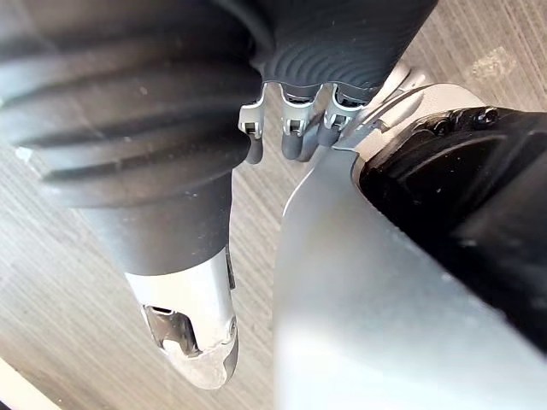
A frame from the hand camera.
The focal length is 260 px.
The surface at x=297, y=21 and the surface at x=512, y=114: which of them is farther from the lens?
Farther: the surface at x=512, y=114
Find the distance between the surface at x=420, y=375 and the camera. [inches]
2.3 inches or so.
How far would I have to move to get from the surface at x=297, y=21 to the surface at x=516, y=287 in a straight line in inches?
Around 3.4 inches.
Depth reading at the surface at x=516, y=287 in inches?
Depth: 2.7 inches.
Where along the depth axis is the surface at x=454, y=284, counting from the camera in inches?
I'd say 2.6 inches.
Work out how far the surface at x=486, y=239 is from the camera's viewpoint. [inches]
Depth: 3.3 inches.
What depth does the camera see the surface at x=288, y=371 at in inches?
The depth is 2.3 inches.
